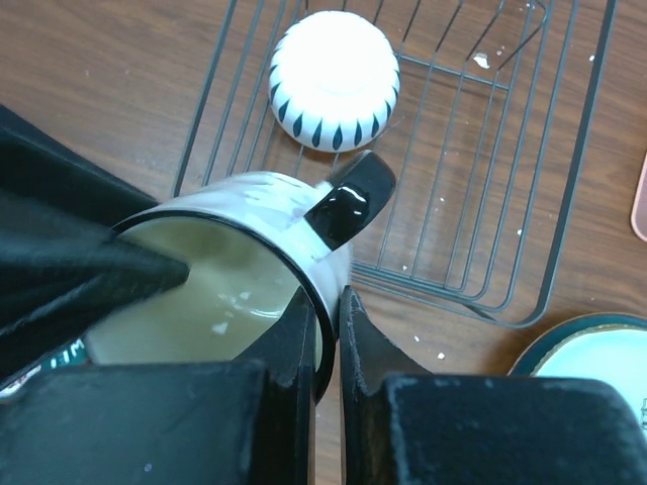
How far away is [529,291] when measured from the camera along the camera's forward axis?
14.60 inches

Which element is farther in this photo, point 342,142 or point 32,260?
point 342,142

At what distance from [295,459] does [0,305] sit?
0.09 m

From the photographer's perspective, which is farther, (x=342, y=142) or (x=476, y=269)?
(x=476, y=269)

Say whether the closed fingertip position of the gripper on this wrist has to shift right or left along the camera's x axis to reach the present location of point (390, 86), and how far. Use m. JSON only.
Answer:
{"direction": "right", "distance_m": 0.048}

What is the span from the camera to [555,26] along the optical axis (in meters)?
0.39

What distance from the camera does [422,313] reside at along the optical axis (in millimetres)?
363

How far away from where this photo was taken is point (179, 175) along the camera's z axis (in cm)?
35.7

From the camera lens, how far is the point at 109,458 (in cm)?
3.0

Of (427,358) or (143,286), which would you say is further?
(427,358)

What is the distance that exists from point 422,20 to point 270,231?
36.1cm

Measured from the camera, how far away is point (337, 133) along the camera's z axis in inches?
12.36

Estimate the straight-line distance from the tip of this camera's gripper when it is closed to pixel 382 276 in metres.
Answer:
0.22

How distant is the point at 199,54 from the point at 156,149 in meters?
0.10

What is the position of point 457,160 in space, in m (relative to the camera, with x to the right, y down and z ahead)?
(0.119, -0.084, 0.376)

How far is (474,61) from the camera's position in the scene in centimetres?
38.4

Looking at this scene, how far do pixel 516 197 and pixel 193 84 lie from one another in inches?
12.62

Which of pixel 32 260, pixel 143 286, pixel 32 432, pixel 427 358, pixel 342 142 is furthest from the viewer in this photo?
pixel 427 358

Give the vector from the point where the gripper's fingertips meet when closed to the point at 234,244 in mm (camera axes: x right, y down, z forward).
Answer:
(-40, -20, 18)

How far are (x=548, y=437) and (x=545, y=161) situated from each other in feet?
1.35

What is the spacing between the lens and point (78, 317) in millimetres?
124

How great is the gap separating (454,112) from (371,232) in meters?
0.14

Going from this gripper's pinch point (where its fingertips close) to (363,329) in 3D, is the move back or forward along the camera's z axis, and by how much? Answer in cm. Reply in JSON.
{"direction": "back", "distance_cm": 5.0}

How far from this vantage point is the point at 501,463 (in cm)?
2.9

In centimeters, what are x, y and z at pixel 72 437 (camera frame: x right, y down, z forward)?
(-2.0, 1.5, 3.1)

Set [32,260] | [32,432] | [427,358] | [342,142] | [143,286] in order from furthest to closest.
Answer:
[427,358]
[342,142]
[143,286]
[32,260]
[32,432]

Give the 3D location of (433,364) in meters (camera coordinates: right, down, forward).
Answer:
(0.092, 0.105, 0.361)
